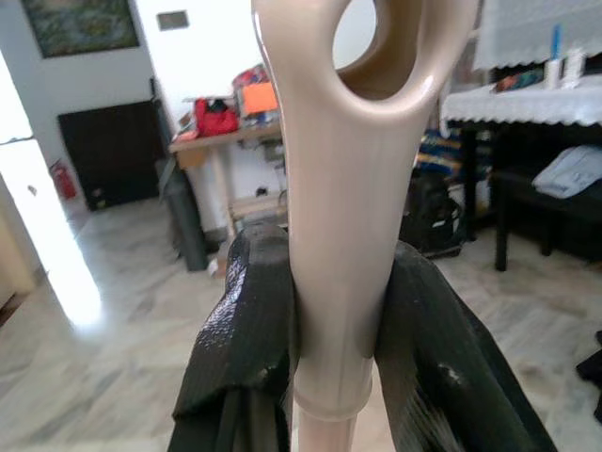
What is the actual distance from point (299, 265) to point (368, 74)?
1.50 inches

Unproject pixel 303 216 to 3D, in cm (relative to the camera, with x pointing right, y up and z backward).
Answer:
(0.0, 0.1, -6.7)

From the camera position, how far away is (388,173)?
0.062m

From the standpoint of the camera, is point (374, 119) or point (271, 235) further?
point (271, 235)

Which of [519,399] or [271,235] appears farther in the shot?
[271,235]

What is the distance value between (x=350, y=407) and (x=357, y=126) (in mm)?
75

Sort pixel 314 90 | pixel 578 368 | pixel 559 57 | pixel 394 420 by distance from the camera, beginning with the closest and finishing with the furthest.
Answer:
pixel 314 90 < pixel 394 420 < pixel 578 368 < pixel 559 57

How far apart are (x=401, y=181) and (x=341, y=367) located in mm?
46

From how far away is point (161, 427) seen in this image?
1069 millimetres

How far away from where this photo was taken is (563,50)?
134.8 centimetres

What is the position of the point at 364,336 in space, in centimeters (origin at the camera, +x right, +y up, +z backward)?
(1.3, -2.4, -8.1)

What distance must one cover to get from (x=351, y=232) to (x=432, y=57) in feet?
0.103

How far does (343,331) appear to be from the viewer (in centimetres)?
7.8

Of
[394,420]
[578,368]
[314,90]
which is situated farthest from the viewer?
[578,368]

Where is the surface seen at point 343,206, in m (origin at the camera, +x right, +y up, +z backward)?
(0.007, 0.003, -0.063)

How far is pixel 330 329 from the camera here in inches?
3.06

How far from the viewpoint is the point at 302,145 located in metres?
0.061

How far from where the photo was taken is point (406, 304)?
0.241 ft

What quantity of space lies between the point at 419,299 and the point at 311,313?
2.1 cm

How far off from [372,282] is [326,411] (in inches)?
1.79

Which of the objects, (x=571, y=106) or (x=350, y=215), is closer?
(x=350, y=215)

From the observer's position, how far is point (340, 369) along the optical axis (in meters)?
0.086

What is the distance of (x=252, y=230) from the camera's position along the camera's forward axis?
0.095 metres
